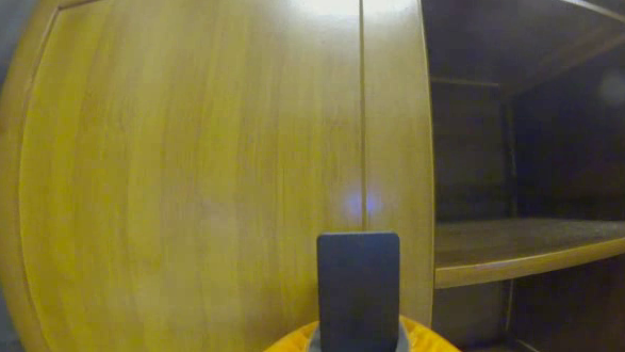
Q1. closer one? the spot at pixel x=146, y=99 / the spot at pixel x=504, y=70
Tell me briefly.
A1. The closer one is the spot at pixel x=146, y=99.

Q2. Camera-wise, the spot at pixel x=528, y=113 or the spot at pixel x=422, y=283, which is closer? Tell me briefly.
A2. The spot at pixel x=422, y=283, it seems.

Q3. How far is the spot at pixel x=150, y=31 from where the picture was taken? Report lengths in inches. Tell me briefly.
A3. Its depth is about 7.3 inches.

